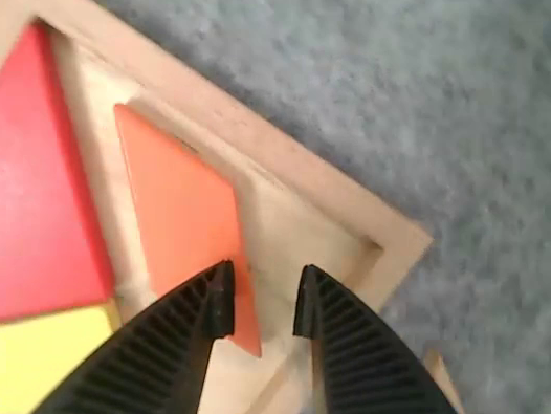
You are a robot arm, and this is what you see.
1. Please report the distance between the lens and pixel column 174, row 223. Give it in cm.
12.6
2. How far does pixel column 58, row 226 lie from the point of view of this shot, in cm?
11.8
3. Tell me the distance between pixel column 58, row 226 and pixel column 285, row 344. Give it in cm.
7.1
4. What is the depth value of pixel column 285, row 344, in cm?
13.9
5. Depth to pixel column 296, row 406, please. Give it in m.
0.137
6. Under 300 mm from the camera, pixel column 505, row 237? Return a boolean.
True
